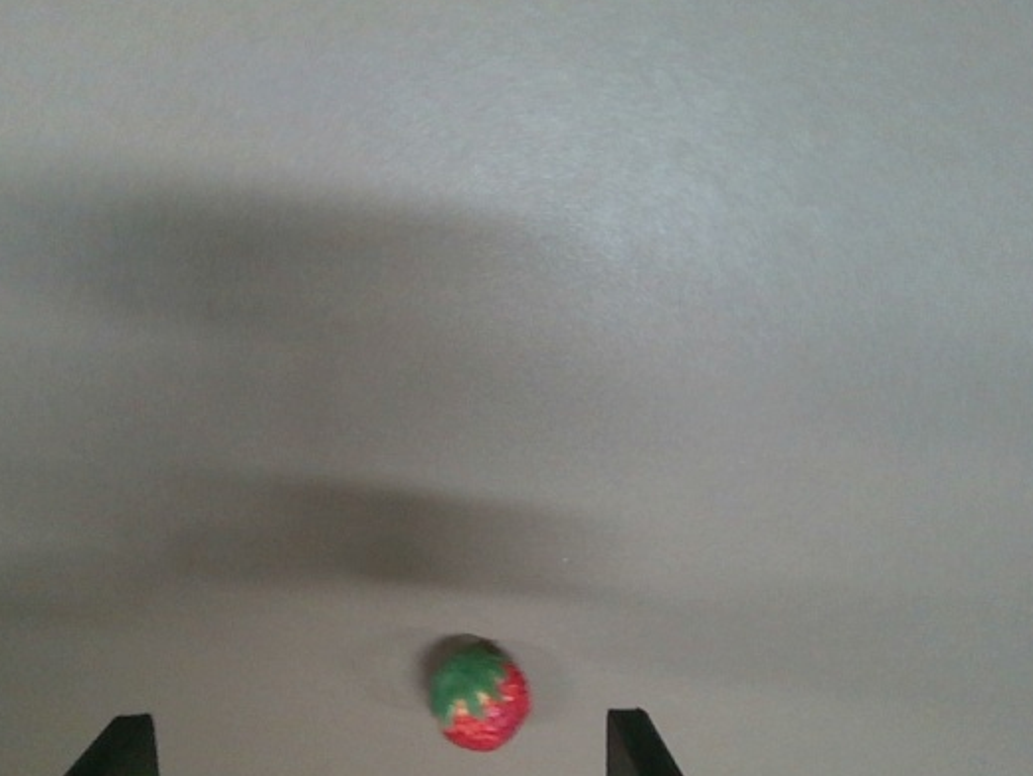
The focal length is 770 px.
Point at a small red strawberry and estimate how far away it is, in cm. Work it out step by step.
Position in the image: (479, 695)
Edge pixels: (452, 656), (508, 740)
Span in the image = sqrt((508 - 452)**2 + (740 - 656)**2) = 101 px
Physical span ~ 3.1 cm
Depth = focal length * physical span / span in the image = 770 * 3.1 / 101 = 23.6 cm
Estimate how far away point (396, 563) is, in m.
0.249
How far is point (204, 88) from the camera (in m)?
0.208
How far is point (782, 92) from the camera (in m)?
0.204
